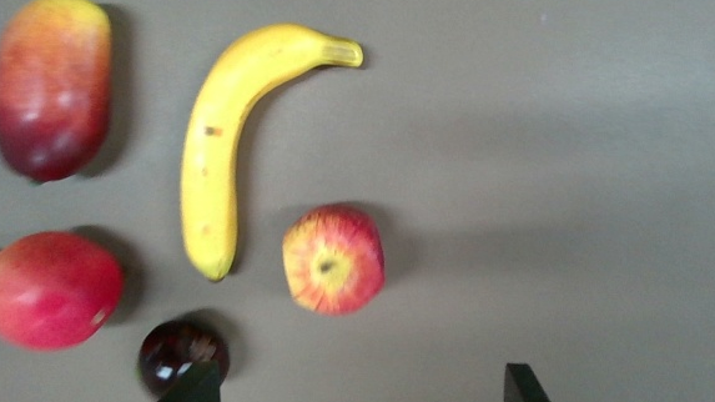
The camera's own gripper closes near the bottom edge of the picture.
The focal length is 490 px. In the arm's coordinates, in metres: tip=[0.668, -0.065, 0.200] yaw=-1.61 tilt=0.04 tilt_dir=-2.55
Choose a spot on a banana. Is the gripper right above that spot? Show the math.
Banana: at (270, 56)
Where the gripper would land: (370, 280)
Gap right in the picture ≈ -0.060 m
Gap up in the picture ≈ 0.141 m
Picture right, in the arm's axes = (cos(yaw), sin(yaw)) = (cos(-1.61), sin(-1.61)) = (-0.039, -0.999)
Picture up, in the arm's axes = (-sin(yaw), cos(yaw)) = (0.999, -0.039)
Move = gap right × picture right + gap up × picture up = -0.060 × (-0.039, -0.999) + 0.141 × (0.999, -0.039) = (0.143, 0.054) m
New position = tip + move = (0.668, -0.065) + (0.143, 0.054) = (0.811, -0.011) m
Length of the move = √(0.143² + 0.054²) = 0.153 m
Lined up (within 0.02 m)? 0.153 ≥ 0.02, so no
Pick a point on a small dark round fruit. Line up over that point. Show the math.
Small dark round fruit: at (179, 343)
Where the gripper would land: (370, 280)
Gap right in the picture ≈ -0.131 m
Gap up in the picture ≈ -0.046 m
Picture right, in the arm's axes = (cos(yaw), sin(yaw)) = (cos(-1.61), sin(-1.61)) = (-0.039, -0.999)
Picture up, in the arm's axes = (-sin(yaw), cos(yaw)) = (0.999, -0.039)
Move = gap right × picture right + gap up × picture up = -0.131 × (-0.039, -0.999) + (-0.046) × (0.999, -0.039) = (-0.041, 0.133) m
New position = tip + move = (0.668, -0.065) + (-0.041, 0.133) = (0.627, 0.068) m
Length of the move = √((-0.041)² + 0.133²) = 0.139 m
Lined up before moving (within 0.02 m)? 0.139 ≥ 0.02, so no
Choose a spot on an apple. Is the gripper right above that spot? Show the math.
Apple: at (333, 262)
Where the gripper would land: (370, 280)
Gap right in the picture ≈ -0.022 m
Gap up in the picture ≈ 0.012 m
Picture right, in the arm's axes = (cos(yaw), sin(yaw)) = (cos(-1.61), sin(-1.61)) = (-0.039, -0.999)
Picture up, in the arm's axes = (-sin(yaw), cos(yaw)) = (0.999, -0.039)
Move = gap right × picture right + gap up × picture up = -0.022 × (-0.039, -0.999) + 0.012 × (0.999, -0.039) = (0.013, 0.022) m
New position = tip + move = (0.668, -0.065) + (0.013, 0.022) = (0.681, -0.043) m
Length of the move = √(0.013² + 0.022²) = 0.026 m
Lined up (within 0.02 m)? 0.026 ≥ 0.02, so no
